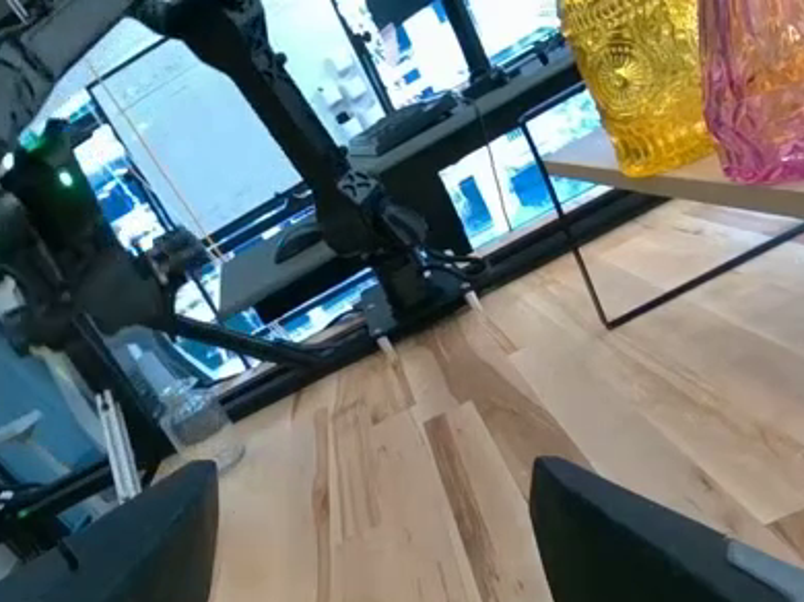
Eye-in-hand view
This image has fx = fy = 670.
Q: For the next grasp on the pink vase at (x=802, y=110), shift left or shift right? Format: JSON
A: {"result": "right"}
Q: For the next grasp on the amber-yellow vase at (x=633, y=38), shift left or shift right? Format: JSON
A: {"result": "right"}
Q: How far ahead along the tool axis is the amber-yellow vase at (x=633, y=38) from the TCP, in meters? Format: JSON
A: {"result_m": 0.250}
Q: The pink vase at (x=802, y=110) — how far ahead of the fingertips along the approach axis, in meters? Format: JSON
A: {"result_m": 0.148}
